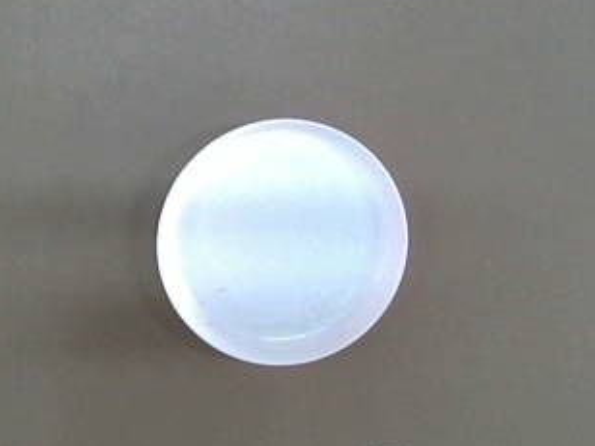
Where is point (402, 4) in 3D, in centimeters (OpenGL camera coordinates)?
(7.5, 15.9, -55.2)

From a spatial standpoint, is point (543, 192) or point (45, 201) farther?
point (543, 192)

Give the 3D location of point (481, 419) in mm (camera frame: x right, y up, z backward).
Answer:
(145, -157, -626)

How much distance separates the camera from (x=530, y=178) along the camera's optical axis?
0.594 meters

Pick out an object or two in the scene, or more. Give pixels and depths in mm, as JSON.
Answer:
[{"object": "pale pink plate", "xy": [283, 244], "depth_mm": 566}]

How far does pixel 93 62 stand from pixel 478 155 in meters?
0.295

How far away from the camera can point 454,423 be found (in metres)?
0.622

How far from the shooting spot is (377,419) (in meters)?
0.611

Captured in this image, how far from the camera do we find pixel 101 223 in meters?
0.545

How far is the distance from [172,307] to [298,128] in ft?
0.543

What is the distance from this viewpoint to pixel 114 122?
533 millimetres

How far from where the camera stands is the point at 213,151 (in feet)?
1.761

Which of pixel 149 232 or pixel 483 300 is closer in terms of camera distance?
pixel 149 232

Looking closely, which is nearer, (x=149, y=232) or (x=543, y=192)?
(x=149, y=232)

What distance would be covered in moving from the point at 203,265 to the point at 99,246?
0.079m

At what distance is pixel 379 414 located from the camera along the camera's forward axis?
61.0 centimetres

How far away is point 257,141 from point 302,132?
33 millimetres

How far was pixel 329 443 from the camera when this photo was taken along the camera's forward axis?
608mm
